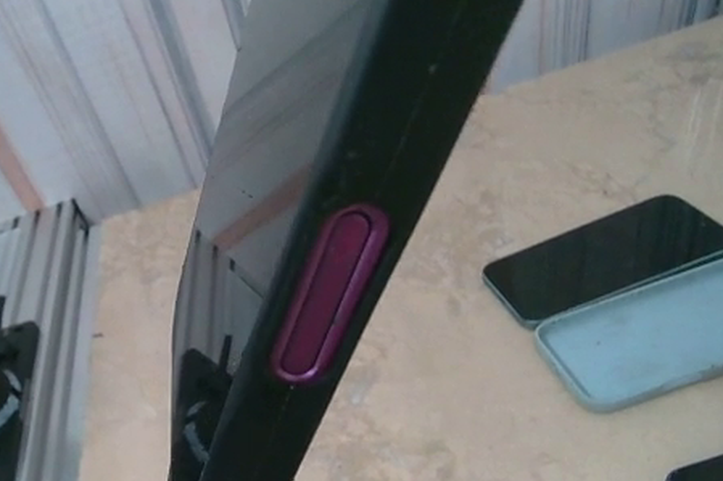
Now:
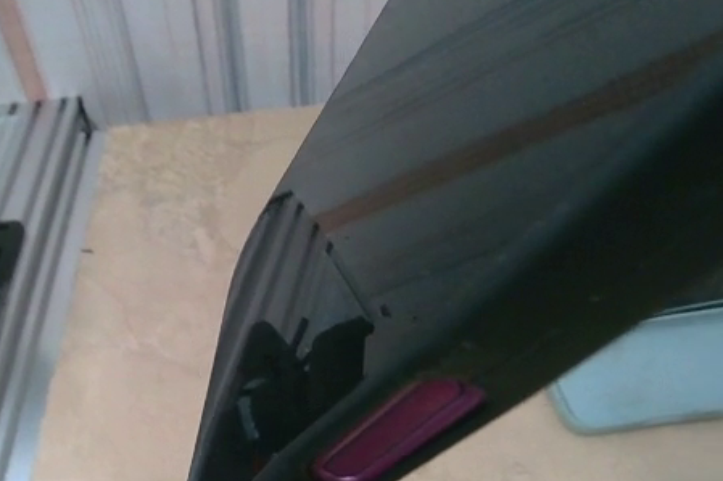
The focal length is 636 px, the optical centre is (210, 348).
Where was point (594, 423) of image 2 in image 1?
[612, 399]
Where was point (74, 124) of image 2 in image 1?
[72, 224]
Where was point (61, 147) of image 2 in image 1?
[63, 247]
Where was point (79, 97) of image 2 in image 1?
[73, 199]
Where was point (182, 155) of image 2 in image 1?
[173, 230]
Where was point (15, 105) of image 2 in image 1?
[17, 219]
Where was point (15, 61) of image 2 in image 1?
[10, 180]
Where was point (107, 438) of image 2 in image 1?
out of view
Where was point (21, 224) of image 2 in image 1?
[35, 323]
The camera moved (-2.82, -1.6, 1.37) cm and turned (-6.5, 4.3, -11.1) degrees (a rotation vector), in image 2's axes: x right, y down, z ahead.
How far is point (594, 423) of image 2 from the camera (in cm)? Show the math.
Match in image 1: (612, 399)
Lens distortion: small
Without the rotation = (612, 399) rotated by (6.5, -4.3, 11.1) degrees = (536, 395)
Parallax in x = 536 - 594 = -58 px
Pixels from centre = 536 - 210 = 326 px
Depth = (focal length * move right - pixels from centre * move ahead) / parallax = (636 * (-2.82) - 326 * 1.37) / (-58) = (-1793.52 - 446.62) / (-58) = -2240.14 / (-58) = 38.6 cm
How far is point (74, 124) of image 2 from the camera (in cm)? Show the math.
Match in image 1: (72, 224)
Lens distortion: small
Without the rotation = (72, 224) rotated by (6.5, -4.3, 11.1) degrees = (51, 114)
Parallax in x = 51 - 74 = -23 px
Pixels from centre = 51 - 210 = -159 px
Depth = (focal length * move right - pixels from centre * move ahead) / parallax = (636 * (-2.82) - (-159) * 1.37) / (-23) = (-1793.52 - (-217.83)) / (-23) = -1575.69 / (-23) = 68.5 cm
